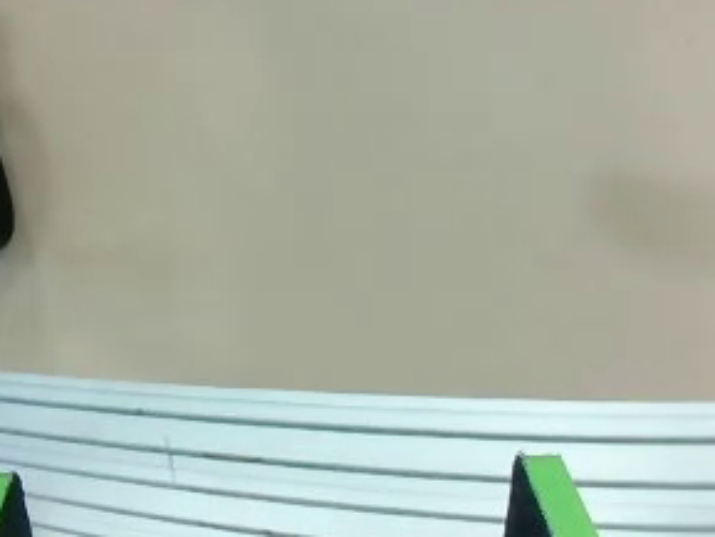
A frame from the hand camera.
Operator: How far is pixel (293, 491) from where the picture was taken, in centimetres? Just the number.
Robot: 63.4
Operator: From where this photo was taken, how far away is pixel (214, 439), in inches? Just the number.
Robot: 25.6
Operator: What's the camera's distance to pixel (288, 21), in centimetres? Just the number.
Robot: 40.2
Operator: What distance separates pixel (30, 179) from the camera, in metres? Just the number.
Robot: 0.484
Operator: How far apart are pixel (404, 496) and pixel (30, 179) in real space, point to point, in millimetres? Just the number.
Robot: 320
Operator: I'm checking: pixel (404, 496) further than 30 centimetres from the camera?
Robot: Yep
